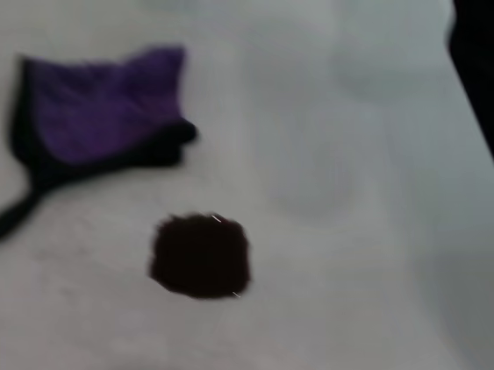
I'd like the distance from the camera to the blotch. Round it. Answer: 13 inches
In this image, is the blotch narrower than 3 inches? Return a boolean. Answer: true
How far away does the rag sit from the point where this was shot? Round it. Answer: 15 inches
